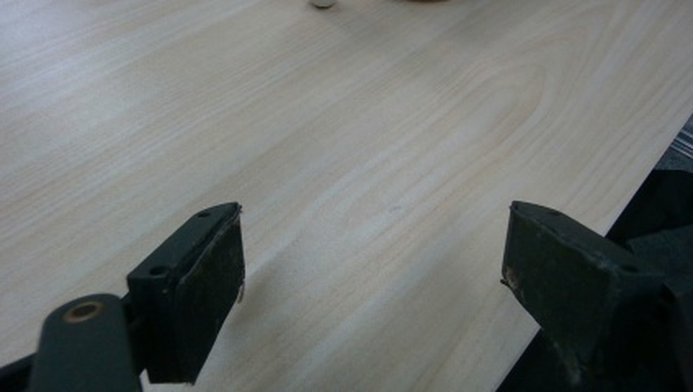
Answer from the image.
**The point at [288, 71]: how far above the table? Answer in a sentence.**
It's 0.000 m up.

